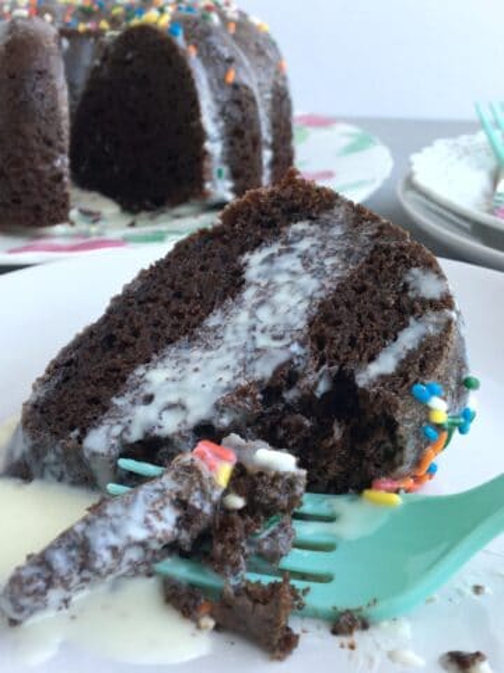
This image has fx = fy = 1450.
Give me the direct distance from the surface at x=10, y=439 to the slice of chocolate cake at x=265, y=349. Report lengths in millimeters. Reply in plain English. distance from the surface at x=10, y=439 to the slice of chocolate cake at x=265, y=349 is roughly 57mm
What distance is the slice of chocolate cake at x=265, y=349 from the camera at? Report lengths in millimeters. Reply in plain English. From where the picture was taken, the slice of chocolate cake at x=265, y=349 is about 299mm away.
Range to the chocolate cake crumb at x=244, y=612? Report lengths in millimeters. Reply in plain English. Along the camera's viewing axis, the chocolate cake crumb at x=244, y=612 is 251mm out.
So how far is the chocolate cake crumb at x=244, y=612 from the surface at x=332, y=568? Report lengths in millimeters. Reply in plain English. The distance separating the chocolate cake crumb at x=244, y=612 and the surface at x=332, y=568 is roughly 20mm.
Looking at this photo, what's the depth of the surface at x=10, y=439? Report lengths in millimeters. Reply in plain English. The camera sees the surface at x=10, y=439 at a depth of 303mm.
